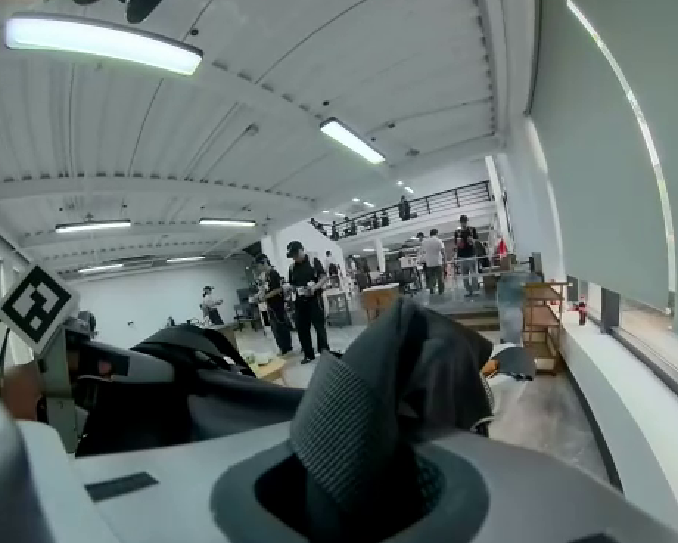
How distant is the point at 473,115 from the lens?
234.4 cm

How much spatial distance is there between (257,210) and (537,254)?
4951 millimetres

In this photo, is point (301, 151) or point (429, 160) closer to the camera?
point (301, 151)

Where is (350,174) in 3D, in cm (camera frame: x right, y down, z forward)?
(18.0, -176.0, 393.1)

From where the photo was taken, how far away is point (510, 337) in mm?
1973

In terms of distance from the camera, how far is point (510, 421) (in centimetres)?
95.9

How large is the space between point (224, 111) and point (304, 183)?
216.8 centimetres

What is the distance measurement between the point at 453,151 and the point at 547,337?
3.05m

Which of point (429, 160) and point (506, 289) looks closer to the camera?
point (506, 289)

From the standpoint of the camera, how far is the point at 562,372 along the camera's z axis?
1162mm

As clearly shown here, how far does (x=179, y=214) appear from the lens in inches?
149.90

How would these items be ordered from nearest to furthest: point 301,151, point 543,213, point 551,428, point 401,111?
point 551,428 → point 543,213 → point 401,111 → point 301,151

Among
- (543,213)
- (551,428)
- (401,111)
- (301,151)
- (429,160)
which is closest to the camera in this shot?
(551,428)

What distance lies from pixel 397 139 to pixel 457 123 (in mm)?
865

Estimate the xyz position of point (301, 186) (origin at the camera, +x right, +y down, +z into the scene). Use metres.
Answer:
(-0.710, -1.583, 4.076)

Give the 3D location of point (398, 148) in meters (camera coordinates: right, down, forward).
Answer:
(0.877, -1.913, 3.165)

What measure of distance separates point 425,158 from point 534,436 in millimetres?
3921

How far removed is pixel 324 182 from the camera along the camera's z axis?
408.0 cm

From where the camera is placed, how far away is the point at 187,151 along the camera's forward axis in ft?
7.33

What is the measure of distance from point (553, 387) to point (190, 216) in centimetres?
577.1

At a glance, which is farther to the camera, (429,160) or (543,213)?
(429,160)

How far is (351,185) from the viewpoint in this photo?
4.29 m

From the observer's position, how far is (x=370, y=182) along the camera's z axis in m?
4.08
